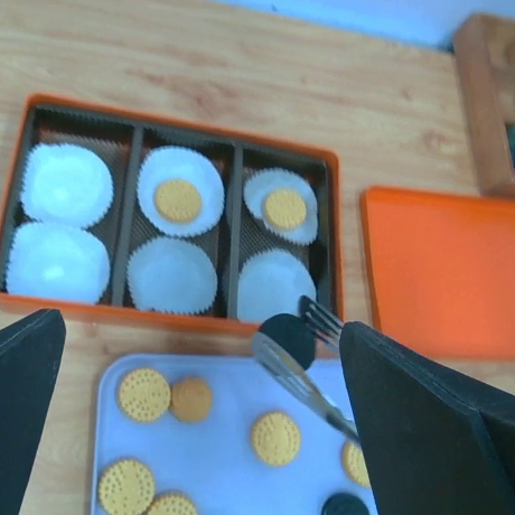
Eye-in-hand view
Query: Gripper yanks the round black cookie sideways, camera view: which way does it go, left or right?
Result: Left.
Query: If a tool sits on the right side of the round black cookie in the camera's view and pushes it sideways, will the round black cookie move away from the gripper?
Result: No.
